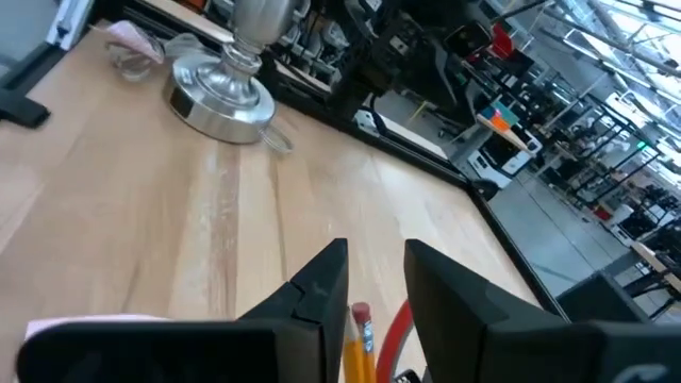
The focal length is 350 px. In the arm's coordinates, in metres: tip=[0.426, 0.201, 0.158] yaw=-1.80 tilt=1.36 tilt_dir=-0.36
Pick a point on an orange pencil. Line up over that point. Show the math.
Orange pencil: at (367, 363)
Going straight down, the gripper lands: below the picture
Gap right in the picture ≈ 0.023 m
Gap up in the picture ≈ -0.012 m (as if seen from straight overhead; perspective puts the point's pixel above the landing spot)
Picture right, in the arm's axes = (cos(yaw), sin(yaw)) = (cos(-1.80), sin(-1.80)) = (-0.227, -0.974)
Picture up, in the arm's axes = (-sin(yaw), cos(yaw)) = (0.974, -0.227)
Move = gap right · picture right + gap up · picture up = 0.023 · (-0.227, -0.974) + (-0.012) · (0.974, -0.227) = (-0.017, -0.020) m
Goal = tip + move = (0.426, 0.201) + (-0.017, -0.020) = (0.409, 0.181) m
Length of the move = √((-0.017)² + (-0.020)²) = 0.026 m
Already lined up (within 0.02 m)? 0.026 ≥ 0.02, so no
